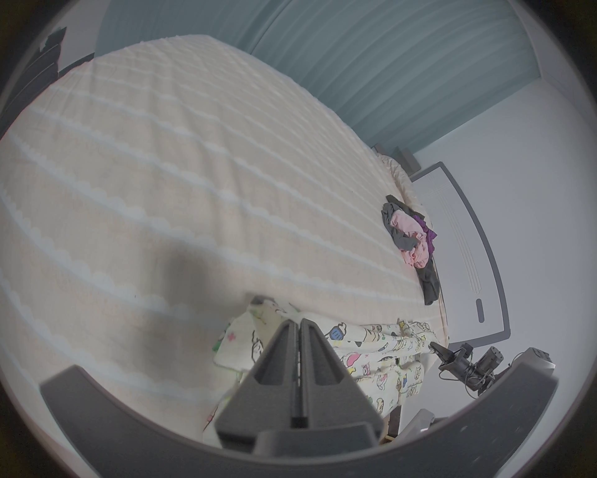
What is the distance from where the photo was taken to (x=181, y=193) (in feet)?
0.545

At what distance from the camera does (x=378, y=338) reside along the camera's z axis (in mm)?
237

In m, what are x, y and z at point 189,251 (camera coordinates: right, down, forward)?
(-0.116, 0.013, 0.152)

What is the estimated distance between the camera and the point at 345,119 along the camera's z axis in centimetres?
115.0

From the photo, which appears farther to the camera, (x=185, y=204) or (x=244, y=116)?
(x=244, y=116)

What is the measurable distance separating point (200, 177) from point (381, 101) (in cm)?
153.2

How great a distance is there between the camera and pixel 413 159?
1.318 metres

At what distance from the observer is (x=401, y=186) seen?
98.7cm

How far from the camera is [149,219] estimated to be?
0.439 feet

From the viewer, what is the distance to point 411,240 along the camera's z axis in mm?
551

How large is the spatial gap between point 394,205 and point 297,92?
0.709 m

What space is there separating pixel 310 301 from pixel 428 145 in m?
1.986

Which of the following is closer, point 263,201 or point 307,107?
point 263,201

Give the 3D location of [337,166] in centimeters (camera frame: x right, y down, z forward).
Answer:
(12.7, -23.5, 48.4)

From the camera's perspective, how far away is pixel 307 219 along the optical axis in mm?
289

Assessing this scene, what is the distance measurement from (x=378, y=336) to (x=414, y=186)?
1549 millimetres

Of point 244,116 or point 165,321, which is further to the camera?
point 244,116

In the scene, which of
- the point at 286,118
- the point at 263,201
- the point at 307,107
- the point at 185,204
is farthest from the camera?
the point at 307,107

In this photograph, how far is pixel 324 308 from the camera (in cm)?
23.7

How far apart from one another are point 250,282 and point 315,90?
4.673 ft

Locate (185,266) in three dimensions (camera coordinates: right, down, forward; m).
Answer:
(-0.115, 0.028, 0.145)

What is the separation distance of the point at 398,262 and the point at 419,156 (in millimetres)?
1516

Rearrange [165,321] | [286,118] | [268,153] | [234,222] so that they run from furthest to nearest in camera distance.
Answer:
[286,118] → [268,153] → [234,222] → [165,321]
